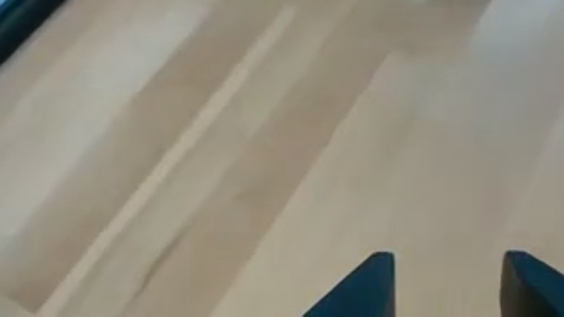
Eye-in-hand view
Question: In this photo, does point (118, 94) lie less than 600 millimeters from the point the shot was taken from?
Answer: yes

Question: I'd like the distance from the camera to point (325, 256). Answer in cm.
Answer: Point (325, 256) appears at a camera distance of 38.2 centimeters.

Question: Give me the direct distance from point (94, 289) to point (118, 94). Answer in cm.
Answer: Taking depth into account, point (94, 289) and point (118, 94) are 14.4 centimeters apart.

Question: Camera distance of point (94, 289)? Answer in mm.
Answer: The depth of point (94, 289) is 390 millimeters.

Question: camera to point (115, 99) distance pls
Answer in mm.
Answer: In this image, the depth of point (115, 99) is roughly 450 millimeters.

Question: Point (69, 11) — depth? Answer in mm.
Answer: The range from the camera to point (69, 11) is 486 millimeters.

